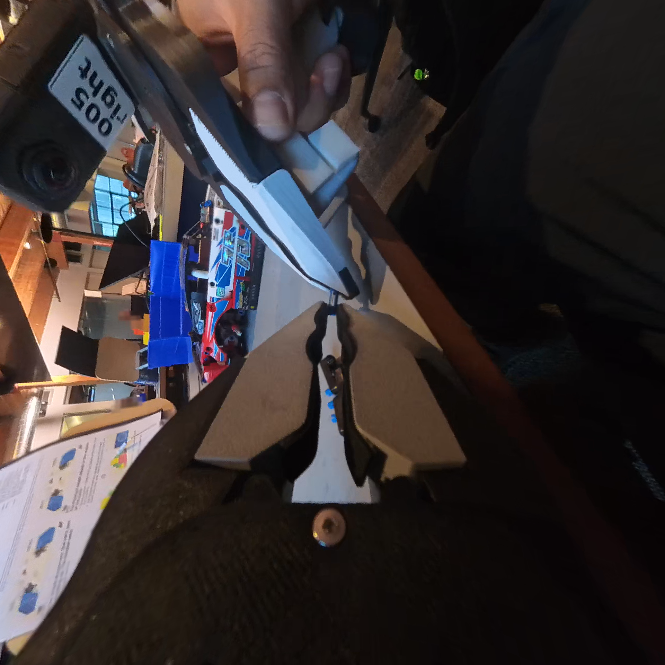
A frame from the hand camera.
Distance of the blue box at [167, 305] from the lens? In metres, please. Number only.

0.788

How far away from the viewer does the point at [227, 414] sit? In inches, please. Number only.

3.0

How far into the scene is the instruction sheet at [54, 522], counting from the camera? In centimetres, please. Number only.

47.7

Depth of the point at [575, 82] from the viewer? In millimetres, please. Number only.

147

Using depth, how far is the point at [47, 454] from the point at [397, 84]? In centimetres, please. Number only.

141.6

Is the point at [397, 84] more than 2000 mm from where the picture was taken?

nope

